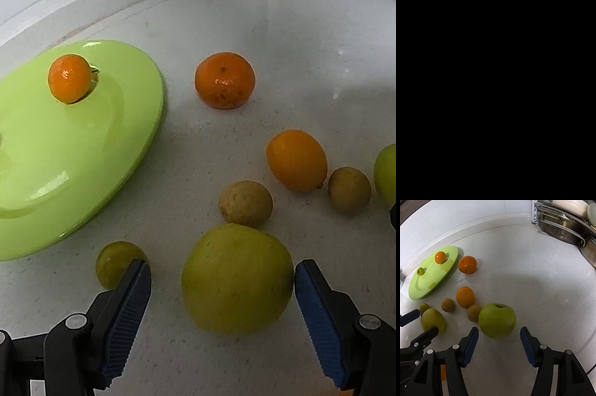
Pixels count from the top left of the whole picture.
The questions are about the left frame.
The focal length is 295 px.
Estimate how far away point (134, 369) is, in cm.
12.9
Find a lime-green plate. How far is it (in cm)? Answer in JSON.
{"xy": [34, 195], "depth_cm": 17.7}
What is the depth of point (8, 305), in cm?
14.3
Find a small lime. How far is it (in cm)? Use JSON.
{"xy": [116, 262], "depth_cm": 13.6}
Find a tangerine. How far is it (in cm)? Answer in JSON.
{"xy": [224, 80], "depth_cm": 18.6}
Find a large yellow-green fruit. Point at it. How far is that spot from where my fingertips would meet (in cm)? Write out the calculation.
Where the fingertips would meet: pixel (222, 267), depth: about 13.1 cm
Large yellow-green fruit: pixel (237, 279), depth: about 11.0 cm
Ahead = object depth - fingertip depth = 11.0 - 13.1 = -2.1 cm
Right of the fingertips: about 0.6 cm
Down from the fingertips: about -0.1 cm
Total distance = sqrt(ahead^2 + right^2 + down^2) = sqrt((-2.1)^2 + 0.6^2 + (-0.1)^2) = 2.2 cm
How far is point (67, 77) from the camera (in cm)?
19.5
